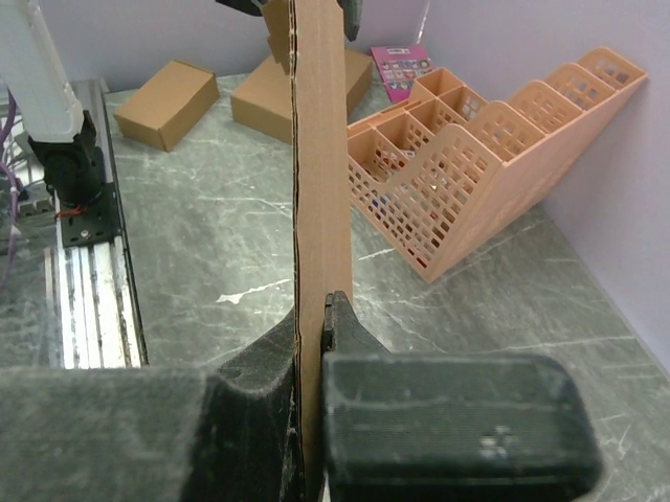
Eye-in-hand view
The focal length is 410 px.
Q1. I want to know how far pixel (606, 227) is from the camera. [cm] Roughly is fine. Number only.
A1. 67

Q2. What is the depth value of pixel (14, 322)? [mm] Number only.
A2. 549

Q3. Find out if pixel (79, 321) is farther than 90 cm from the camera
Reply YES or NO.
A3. NO

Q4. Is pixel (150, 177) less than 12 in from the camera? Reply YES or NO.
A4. NO

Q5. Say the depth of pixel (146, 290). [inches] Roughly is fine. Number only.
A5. 23

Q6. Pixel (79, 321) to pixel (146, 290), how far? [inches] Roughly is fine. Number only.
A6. 4

